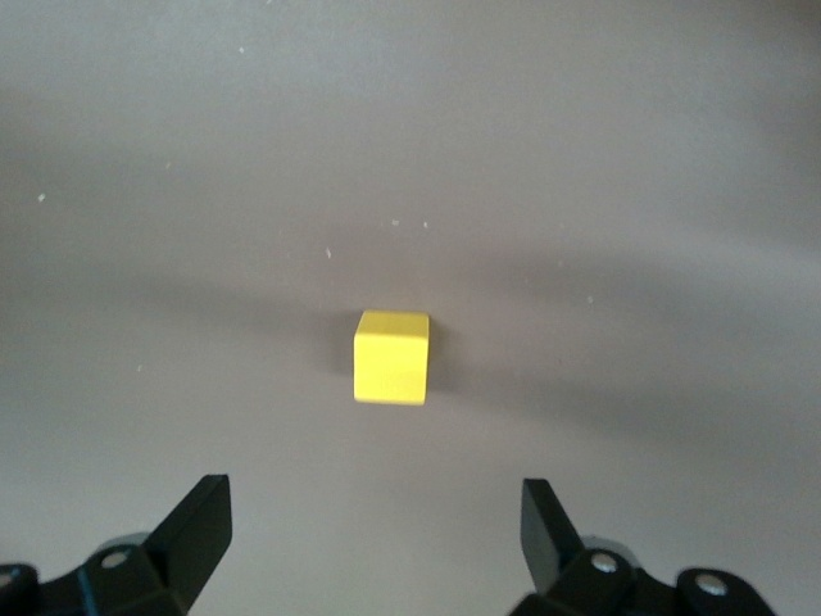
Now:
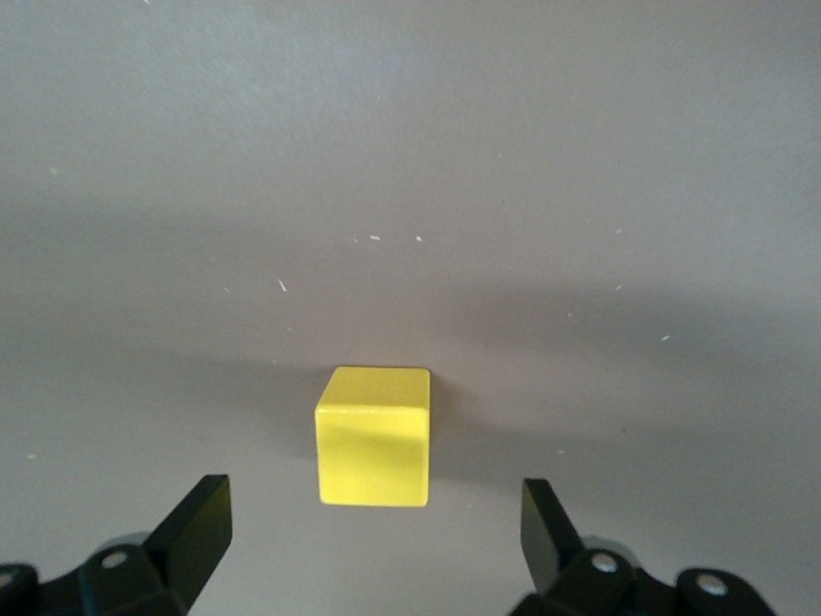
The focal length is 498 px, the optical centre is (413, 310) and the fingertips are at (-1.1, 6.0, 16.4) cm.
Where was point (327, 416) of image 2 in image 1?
[362, 341]
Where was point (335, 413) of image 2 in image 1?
[367, 339]
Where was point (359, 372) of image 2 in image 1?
[380, 314]
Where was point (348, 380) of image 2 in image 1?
[373, 318]
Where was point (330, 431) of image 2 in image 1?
[363, 351]
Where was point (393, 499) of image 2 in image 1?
[401, 398]
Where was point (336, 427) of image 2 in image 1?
[368, 349]
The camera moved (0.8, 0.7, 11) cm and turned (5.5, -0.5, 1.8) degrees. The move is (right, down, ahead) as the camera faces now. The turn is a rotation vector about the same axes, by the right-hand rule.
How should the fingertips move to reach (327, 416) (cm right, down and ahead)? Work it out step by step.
In image 1: (362, 341)
Lens distortion: small
Without the rotation = (362, 341) rotated by (-5.5, 0.5, -1.8) degrees = (368, 391)
Shift in x = 368 − 327 = 41 px
Pixels from centre = 368 − 413 = -45 px
Depth = (focal length × move right − pixels from centre × move ahead) / shift = (498 × 0.8 − (-45) × 11) / 41 = (398.4 − (-495)) / 41 = 893.4 / 41 = 21.8 cm
Right of the camera = (x − centre x) × depth / focal length = (327 − 413) × 21.8 / 498 = -3.8 cm
Down from the camera = (y − centre y) × depth / focal length = (416 − 310) × 21.8 / 498 = 4.6 cm
Offset = (right, down, depth) − fingertips = (-3.8, 4.6, 21.8) − (-1.1, 6.0, 16.4) = (-2.7, -1.4, 5.4) cm
Would the fingertips close on that exact spot? no
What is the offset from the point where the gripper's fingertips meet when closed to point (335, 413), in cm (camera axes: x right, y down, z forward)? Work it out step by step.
In image 1: (367, 339)
Lens distortion: small
Without the rotation = (367, 339) rotated by (-5.5, 0.5, -1.8) degrees = (373, 389)
Shift in x = 373 − 335 = 38 px
Pixels from centre = 373 − 413 = -40 px
Depth = (focal length × move right − pixels from centre × move ahead) / shift = (498 × 0.8 − (-40) × 11) / 38 = (398.4 − (-440)) / 38 = 838.4 / 38 = 22.1 cm
Right of the camera = (x − centre x) × depth / focal length = (335 − 413) × 22.1 / 498 = -3.5 cm
Down from the camera = (y − centre y) × depth / focal length = (413 − 310) × 22.1 / 498 = 4.6 cm
Offset = (right, down, depth) − fingertips = (-3.5, 4.6, 22.1) − (-1.1, 6.0, 16.4) = (-2.4, -1.4, 5.7) cm
Would the fingertips close on that exact spot? no
